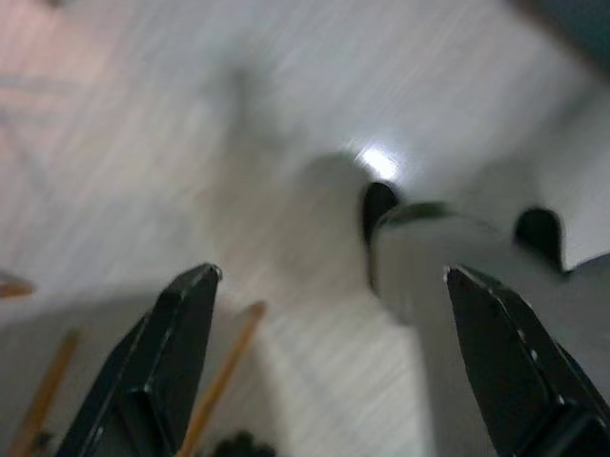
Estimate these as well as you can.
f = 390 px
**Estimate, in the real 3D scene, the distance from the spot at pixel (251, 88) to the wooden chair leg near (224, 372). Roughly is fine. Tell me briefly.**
Somewhere around 17 inches.

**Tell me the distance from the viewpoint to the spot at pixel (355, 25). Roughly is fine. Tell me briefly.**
Roughly 23 inches.

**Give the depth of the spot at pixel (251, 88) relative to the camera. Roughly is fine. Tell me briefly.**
Close to 24 inches.

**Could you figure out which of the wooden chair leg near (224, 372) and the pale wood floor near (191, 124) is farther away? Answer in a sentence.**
My answer is the pale wood floor.

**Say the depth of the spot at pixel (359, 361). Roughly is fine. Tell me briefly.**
Close to 27 inches.

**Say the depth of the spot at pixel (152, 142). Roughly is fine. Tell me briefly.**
About 25 inches.

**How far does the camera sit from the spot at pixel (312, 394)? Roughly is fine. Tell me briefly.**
Looks like 28 inches.

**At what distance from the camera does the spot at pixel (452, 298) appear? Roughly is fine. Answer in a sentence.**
It's roughly 5 inches from the lens.

